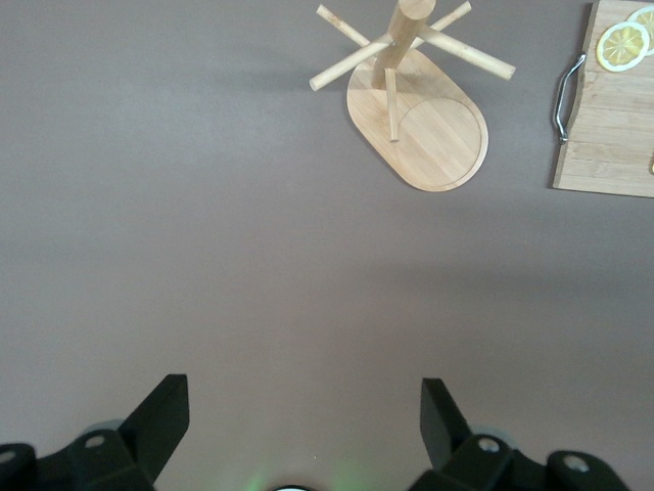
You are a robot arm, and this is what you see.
Operator: teleop check: sideways distance from claw to the thin wooden dowel seen at [457, 48] (centimetres)?
Robot: right by 10.3
Operator: Please give the horizontal and the vertical move that line up the jaws with the post seen at [405, 19]. Report lengths in centimetres.
Robot: right by 6.1 / up by 20.9
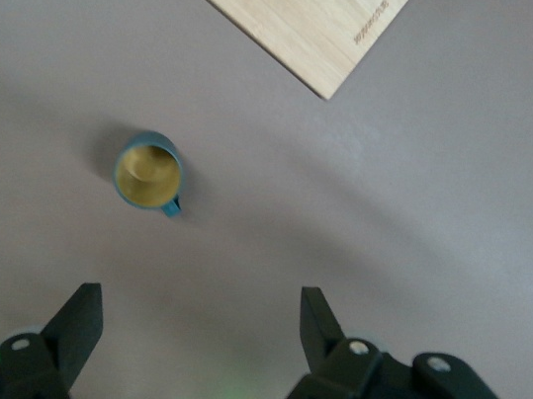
Operator: teleop check: sideways distance from claw to the cup (centimetres)?
Robot: left by 10.0
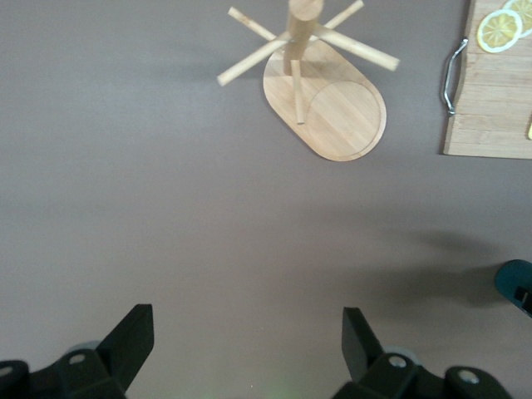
Operator: teleop check: sideways distance from claw to the post seen at [305, 21] (centimetres)?
Robot: right by 3.7
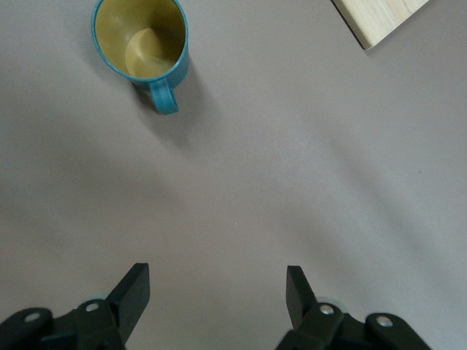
Operator: teleop check: sideways distance from claw to the cup (centimetres)?
Robot: left by 10.2
